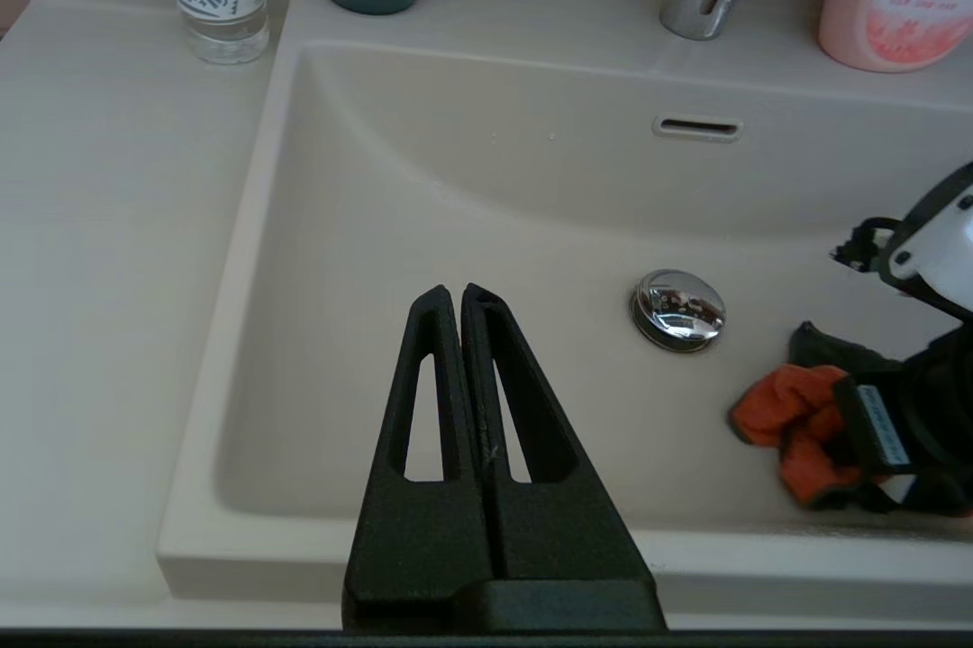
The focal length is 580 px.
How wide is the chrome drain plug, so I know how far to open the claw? 7.0cm.
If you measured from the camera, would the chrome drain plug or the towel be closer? The towel.
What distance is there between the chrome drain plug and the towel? 10.2cm.
